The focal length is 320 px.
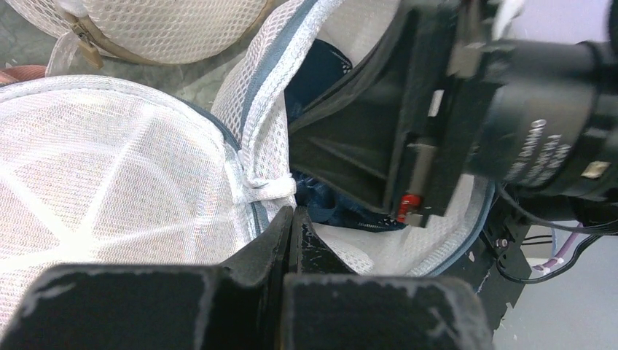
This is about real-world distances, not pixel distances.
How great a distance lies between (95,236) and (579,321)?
22.97 inches

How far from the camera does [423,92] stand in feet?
0.37

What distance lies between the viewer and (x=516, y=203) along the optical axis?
38.7cm

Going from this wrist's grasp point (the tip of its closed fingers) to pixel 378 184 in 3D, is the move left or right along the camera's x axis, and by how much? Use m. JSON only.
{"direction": "right", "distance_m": 0.043}

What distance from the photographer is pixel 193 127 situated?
15.9 centimetres

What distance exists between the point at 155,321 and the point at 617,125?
0.14 meters

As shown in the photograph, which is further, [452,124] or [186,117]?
[186,117]

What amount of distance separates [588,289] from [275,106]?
572mm

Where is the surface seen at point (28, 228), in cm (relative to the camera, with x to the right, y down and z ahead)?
(-11.3, 2.1, 12.6)

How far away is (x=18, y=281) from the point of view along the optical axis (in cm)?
12.3

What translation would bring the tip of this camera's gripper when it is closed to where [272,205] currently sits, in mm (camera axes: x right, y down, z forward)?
(-11, -3, 5)

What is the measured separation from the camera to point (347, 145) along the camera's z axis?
6.19 inches

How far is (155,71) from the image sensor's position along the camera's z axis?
221mm

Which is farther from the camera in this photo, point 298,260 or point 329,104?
point 329,104

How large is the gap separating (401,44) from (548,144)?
0.06 metres

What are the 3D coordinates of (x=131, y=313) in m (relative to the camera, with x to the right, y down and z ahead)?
(-0.018, 0.014, 0.031)

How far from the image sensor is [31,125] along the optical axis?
0.13m

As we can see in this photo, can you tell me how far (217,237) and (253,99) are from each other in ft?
0.23

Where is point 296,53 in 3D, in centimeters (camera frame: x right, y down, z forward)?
(-0.5, -5.4, 13.8)

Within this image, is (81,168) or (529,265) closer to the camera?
(81,168)

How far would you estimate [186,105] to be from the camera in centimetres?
16.0

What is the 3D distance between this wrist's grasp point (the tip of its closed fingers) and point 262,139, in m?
0.04

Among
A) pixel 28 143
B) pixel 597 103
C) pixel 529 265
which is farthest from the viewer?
pixel 529 265

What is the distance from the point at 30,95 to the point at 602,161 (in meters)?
0.23

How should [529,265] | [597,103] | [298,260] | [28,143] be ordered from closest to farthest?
[298,260], [597,103], [28,143], [529,265]

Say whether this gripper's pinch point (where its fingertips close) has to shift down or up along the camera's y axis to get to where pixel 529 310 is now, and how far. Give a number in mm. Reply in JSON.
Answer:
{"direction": "down", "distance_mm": 147}

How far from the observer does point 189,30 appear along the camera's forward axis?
7.69 inches
